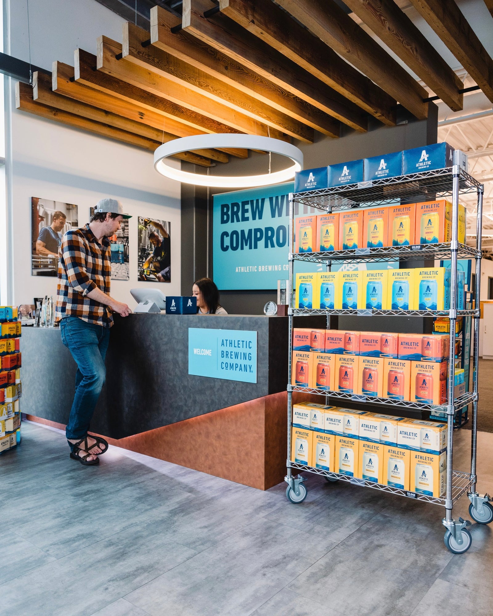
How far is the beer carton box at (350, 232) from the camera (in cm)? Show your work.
Opposite edges: (351, 210), (350, 249)
Real size ≈ 21.6 cm
Size in pixels = sqrt((351 - 350)^2 + (249 - 210)^2) = 39 px
Focal length ≈ 460 px
Distance from the camera = focal length * real size / size in pixels = 460 * 21.6 / 39 = 254.8 cm
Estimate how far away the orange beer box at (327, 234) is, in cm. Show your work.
Opposite edges: (327, 214), (327, 251)
Real size ≈ 21.6 cm
Size in pixels = 251 - 214 = 37 px
Distance from the camera = focal length * real size / size in pixels = 460 * 21.6 / 37 = 268.5 cm
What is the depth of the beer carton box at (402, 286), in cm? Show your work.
Opposite edges: (400, 268), (399, 309)
Real size ≈ 21.0 cm
Size in pixels = sqrt((400 - 399)^2 + (309 - 268)^2) = 41 px
Distance from the camera = focal length * real size / size in pixels = 460 * 21.0 / 41 = 235.6 cm
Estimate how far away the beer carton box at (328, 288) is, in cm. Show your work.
Opposite edges: (327, 272), (327, 309)
Real size ≈ 21.2 cm
Size in pixels = 309 - 272 = 37 px
Distance from the camera = focal length * real size / size in pixels = 460 * 21.2 / 37 = 263.6 cm
